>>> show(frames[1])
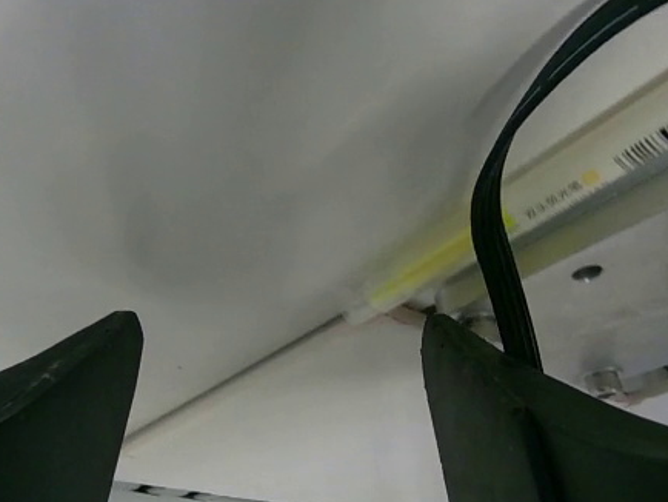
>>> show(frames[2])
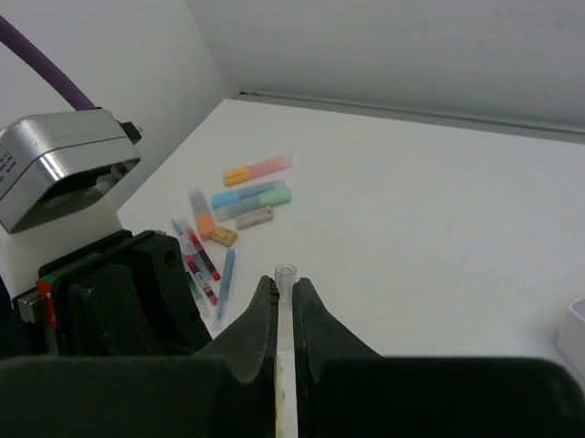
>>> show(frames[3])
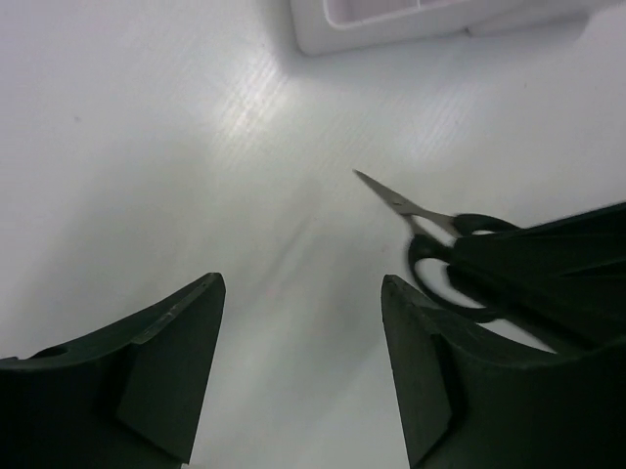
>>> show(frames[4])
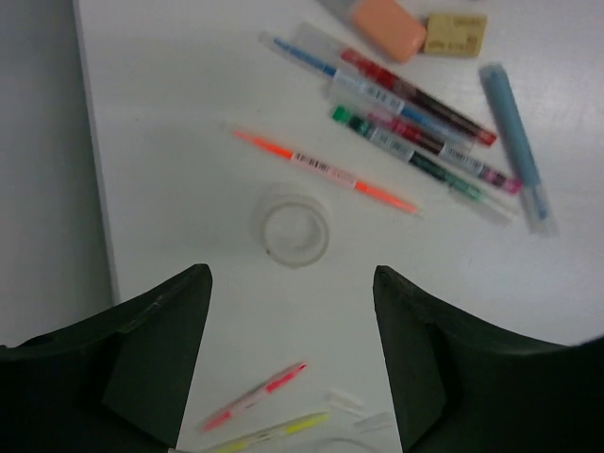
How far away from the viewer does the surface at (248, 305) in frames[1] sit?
0.163 metres
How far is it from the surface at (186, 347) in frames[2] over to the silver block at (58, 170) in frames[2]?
0.099 metres
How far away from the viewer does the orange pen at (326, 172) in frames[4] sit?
0.260 metres
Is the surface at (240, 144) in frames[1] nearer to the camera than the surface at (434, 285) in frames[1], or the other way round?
the surface at (240, 144) in frames[1]
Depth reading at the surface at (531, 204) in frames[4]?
0.247 metres
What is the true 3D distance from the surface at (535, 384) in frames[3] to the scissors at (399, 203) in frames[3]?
0.293 metres
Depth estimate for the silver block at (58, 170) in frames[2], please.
0.126 metres
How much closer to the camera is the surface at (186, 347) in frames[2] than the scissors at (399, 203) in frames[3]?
0.147 metres
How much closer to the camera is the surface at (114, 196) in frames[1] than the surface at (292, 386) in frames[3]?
0.221 metres
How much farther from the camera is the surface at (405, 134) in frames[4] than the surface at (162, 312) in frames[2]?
0.056 metres
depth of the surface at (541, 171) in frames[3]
0.372 metres
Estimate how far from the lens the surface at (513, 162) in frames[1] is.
0.119 metres
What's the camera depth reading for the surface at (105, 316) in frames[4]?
0.092 metres
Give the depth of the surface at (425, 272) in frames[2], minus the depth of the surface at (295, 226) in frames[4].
0.189 metres
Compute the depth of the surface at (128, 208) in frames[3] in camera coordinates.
0.272 metres
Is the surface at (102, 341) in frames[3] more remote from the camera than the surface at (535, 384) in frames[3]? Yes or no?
yes
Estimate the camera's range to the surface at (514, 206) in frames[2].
0.486 metres
